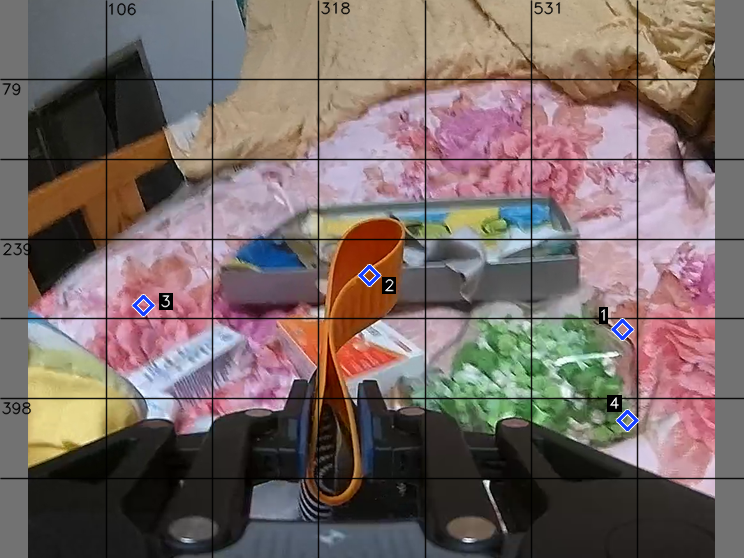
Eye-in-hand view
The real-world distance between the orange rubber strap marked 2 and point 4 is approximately 205 mm.
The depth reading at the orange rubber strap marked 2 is 151 mm.
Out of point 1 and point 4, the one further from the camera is point 1.
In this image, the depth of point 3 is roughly 444 mm.
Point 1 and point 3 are 443 mm apart.
